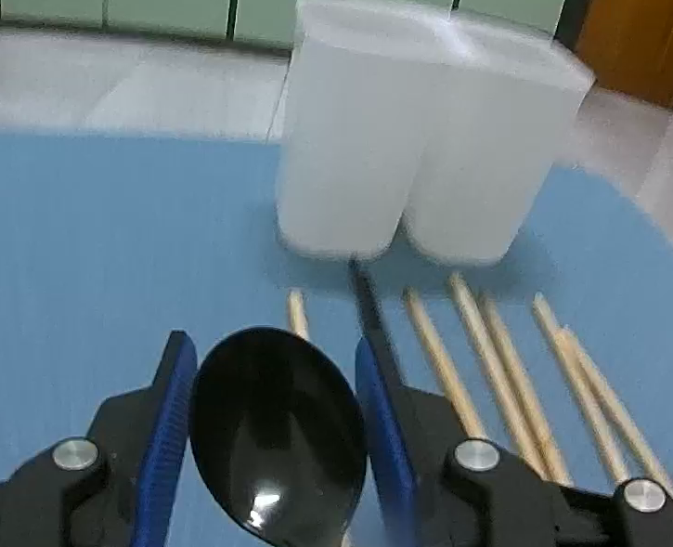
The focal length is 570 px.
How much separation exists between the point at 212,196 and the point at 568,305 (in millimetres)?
220

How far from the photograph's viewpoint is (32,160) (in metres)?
0.323

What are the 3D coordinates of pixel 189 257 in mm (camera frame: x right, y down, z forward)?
(-75, -8, 287)

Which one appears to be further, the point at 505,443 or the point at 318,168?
the point at 318,168

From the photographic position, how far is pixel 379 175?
0.904 ft

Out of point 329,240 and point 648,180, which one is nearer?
point 329,240

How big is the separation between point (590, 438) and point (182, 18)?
1.907 metres

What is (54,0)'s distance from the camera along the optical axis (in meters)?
1.704

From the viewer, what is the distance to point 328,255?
30.9cm

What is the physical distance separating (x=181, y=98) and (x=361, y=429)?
1567 millimetres

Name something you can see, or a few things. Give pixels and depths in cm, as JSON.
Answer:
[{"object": "black spoon", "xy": [278, 435], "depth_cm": 10.5}, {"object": "blue mat", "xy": [14, 309], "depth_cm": 23.4}]

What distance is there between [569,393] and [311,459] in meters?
0.203

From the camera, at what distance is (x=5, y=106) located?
132.6 cm

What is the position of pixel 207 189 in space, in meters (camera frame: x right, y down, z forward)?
(-0.077, -0.050, 0.334)

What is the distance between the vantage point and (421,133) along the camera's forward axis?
10.41 inches

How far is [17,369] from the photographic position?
212mm

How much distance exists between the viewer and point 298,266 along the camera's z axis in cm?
29.8

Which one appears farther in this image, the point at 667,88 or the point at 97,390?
the point at 667,88
